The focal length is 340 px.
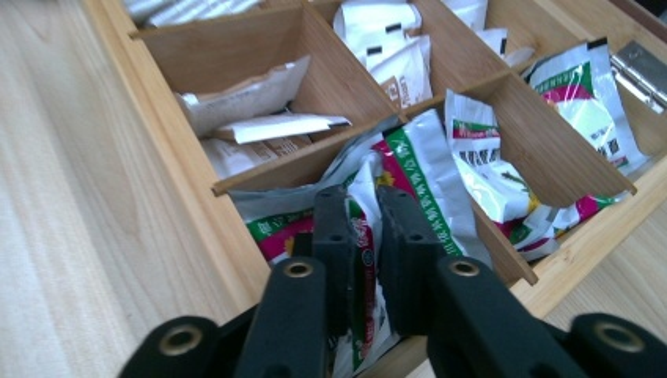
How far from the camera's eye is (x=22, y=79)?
0.615ft

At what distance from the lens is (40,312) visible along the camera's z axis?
138mm

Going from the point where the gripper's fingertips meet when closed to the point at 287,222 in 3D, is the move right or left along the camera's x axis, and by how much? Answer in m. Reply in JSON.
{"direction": "left", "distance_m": 0.021}

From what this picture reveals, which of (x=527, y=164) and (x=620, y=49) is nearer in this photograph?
(x=527, y=164)

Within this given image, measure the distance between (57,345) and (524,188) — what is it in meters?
0.20

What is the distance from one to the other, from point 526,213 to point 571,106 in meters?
0.09

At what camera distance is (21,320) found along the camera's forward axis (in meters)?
0.14

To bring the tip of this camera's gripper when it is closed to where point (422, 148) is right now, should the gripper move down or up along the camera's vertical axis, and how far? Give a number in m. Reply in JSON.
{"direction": "up", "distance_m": 0.019}

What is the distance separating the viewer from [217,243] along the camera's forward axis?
0.09m

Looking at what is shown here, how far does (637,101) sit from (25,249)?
0.987ft

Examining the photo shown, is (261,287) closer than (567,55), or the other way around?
(261,287)

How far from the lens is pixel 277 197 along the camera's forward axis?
0.10 metres

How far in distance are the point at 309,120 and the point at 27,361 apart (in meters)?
0.14

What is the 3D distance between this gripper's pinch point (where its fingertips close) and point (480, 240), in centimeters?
4.2

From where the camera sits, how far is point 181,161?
10.0 centimetres

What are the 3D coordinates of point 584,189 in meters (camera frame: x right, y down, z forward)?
(0.109, 0.000, 0.147)

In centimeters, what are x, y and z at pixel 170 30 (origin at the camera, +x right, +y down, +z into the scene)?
(-6.0, -5.9, 12.6)

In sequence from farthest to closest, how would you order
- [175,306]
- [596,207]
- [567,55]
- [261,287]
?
[567,55] > [175,306] > [596,207] > [261,287]

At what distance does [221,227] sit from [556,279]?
10.4 cm

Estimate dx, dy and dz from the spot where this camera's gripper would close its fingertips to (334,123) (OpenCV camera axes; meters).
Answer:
(-0.008, -0.034, 0.033)

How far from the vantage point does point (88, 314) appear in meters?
0.14

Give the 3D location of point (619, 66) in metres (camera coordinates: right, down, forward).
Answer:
(0.154, -0.066, 0.183)

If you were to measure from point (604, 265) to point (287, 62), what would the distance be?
0.22m

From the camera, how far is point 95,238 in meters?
0.16

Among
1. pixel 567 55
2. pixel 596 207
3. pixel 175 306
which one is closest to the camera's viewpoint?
pixel 596 207

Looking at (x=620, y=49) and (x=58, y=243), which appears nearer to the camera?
(x=58, y=243)

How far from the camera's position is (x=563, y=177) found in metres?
0.15
